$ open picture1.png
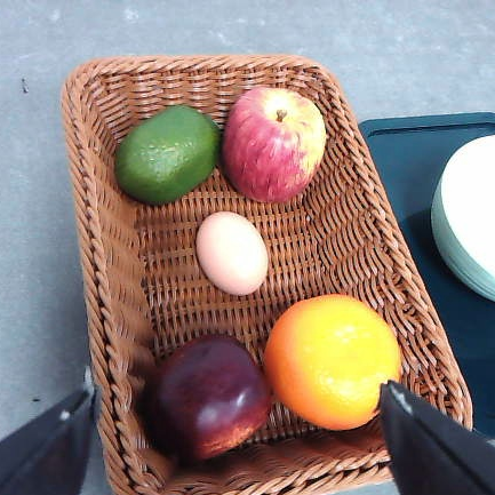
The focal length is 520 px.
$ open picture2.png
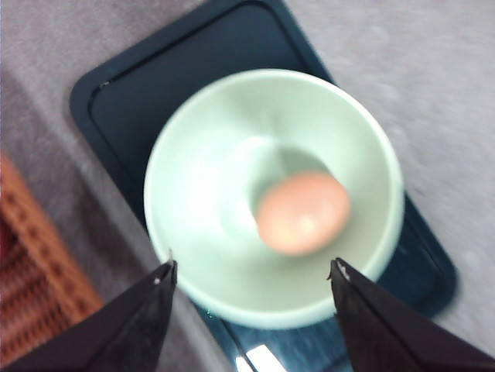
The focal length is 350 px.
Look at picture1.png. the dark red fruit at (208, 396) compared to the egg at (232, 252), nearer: The dark red fruit.
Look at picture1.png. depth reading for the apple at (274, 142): 13.2 inches.
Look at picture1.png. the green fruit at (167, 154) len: 3.1 inches.
